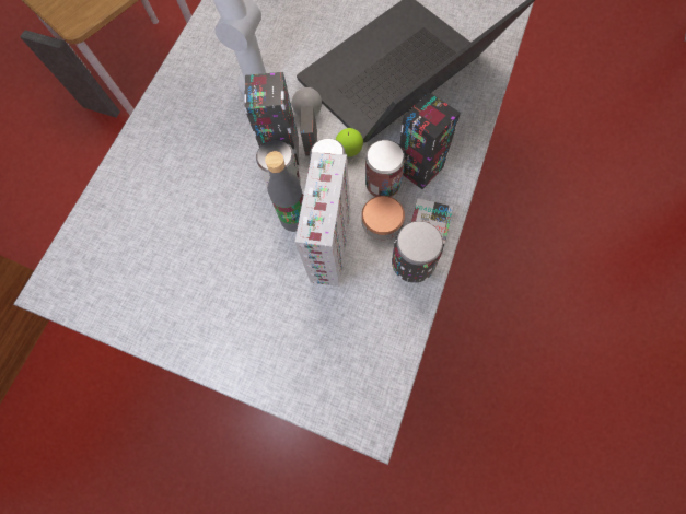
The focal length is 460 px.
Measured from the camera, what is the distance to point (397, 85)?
1.036m

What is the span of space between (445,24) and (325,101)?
35.0 cm

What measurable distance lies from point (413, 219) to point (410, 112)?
0.208m

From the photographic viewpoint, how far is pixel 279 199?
0.809m

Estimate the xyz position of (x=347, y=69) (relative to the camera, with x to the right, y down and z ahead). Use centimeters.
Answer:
(1.0, -43.5, 105.9)

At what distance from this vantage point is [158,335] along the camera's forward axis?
88.3 cm

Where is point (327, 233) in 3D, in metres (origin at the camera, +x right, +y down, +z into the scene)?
(-0.023, -0.037, 0.700)

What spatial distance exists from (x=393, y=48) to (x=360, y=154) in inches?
11.33

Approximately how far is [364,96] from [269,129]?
0.277 m

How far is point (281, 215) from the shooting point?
877 mm

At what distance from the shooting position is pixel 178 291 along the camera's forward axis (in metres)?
0.911

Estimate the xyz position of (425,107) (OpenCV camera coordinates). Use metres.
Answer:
(0.143, -0.262, 0.807)

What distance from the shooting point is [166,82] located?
1087 millimetres

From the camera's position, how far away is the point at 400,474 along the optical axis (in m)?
1.381

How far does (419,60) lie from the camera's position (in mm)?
1058

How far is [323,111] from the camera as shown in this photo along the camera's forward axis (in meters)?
1.038

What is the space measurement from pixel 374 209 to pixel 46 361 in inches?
51.57

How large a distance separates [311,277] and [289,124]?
29.2 centimetres
